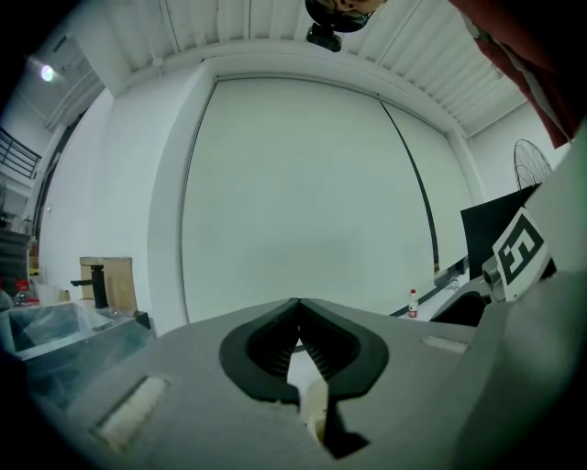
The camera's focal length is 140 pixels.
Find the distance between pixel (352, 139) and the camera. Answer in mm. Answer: 870 millimeters.
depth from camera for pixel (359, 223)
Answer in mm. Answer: 732 millimeters.
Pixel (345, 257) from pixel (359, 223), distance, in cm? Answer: 21.6 centimeters.
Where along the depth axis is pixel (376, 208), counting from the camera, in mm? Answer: 771 millimeters.
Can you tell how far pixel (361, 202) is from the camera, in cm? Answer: 76.3 centimeters.
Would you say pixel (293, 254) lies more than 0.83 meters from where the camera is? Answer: No.
